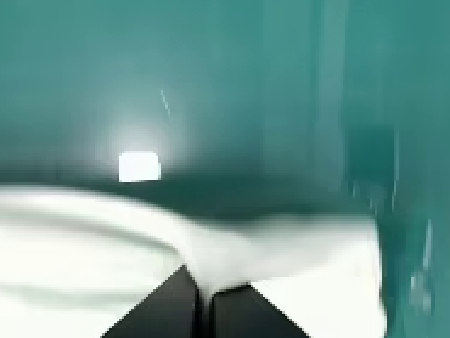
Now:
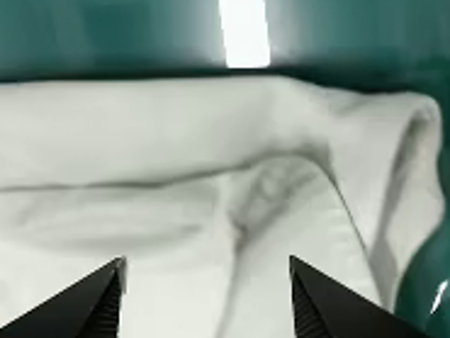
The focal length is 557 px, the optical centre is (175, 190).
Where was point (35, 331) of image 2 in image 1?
on the gripper
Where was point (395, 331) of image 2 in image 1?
on the gripper
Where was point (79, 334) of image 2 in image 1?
on the gripper
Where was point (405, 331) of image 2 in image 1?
on the gripper
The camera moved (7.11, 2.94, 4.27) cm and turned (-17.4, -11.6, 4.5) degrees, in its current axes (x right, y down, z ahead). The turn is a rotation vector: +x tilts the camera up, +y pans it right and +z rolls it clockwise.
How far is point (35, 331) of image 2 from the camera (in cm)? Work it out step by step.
In image 1: it moves with the camera, so can't triangulate
Depth: about 11.7 cm
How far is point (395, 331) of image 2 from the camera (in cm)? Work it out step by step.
In image 1: it moves with the camera, so can't triangulate
Depth: about 11.8 cm
